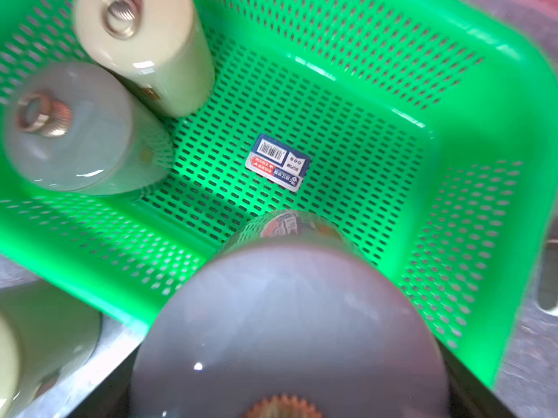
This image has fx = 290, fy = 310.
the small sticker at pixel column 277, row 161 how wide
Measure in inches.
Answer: 1.4
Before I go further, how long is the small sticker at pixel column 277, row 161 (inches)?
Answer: 2.2
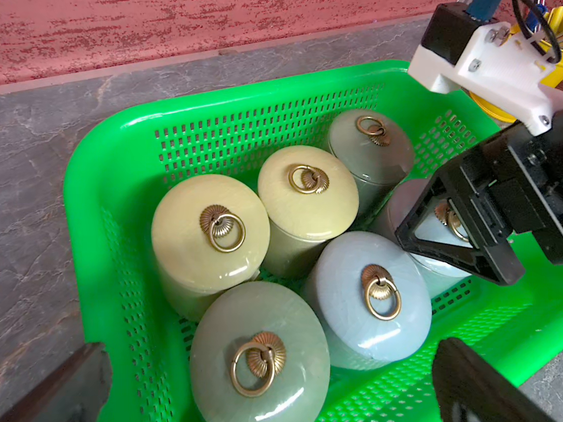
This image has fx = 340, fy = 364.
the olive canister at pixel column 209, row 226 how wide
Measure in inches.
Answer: 3.2
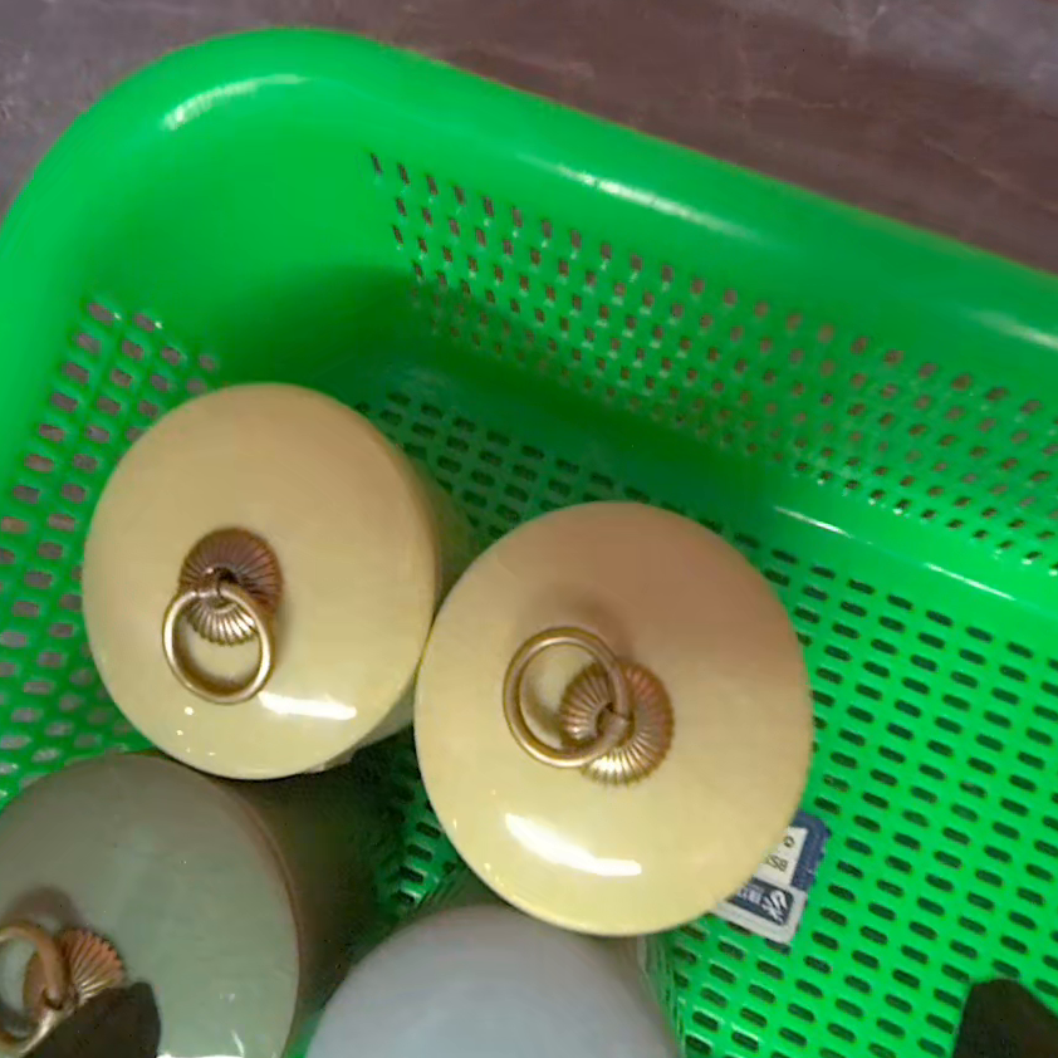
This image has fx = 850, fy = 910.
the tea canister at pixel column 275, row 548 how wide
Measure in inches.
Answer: 3.0
